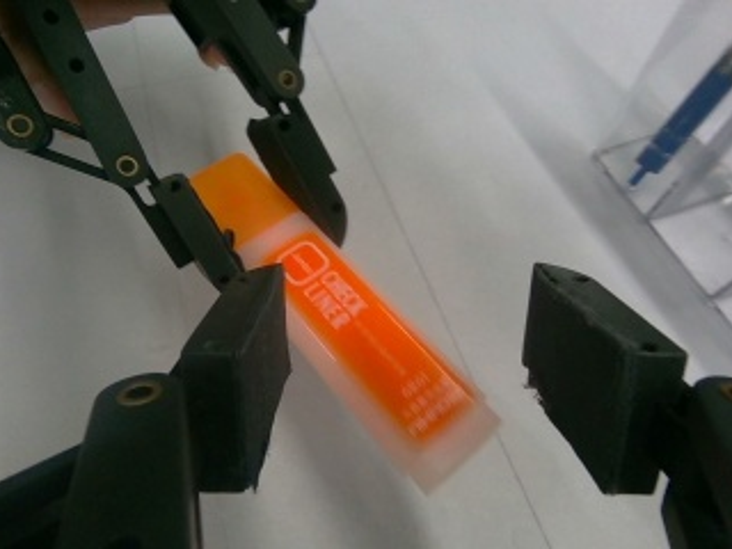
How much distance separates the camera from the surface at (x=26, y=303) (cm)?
About 18.4 centimeters.

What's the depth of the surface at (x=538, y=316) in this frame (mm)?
About 95 millimeters.

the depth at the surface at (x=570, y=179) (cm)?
About 22.6 centimeters.

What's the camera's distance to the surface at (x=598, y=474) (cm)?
About 7.7 centimeters.

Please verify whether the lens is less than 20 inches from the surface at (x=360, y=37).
Yes.

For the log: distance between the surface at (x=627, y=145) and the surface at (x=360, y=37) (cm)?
About 14.9 centimeters.

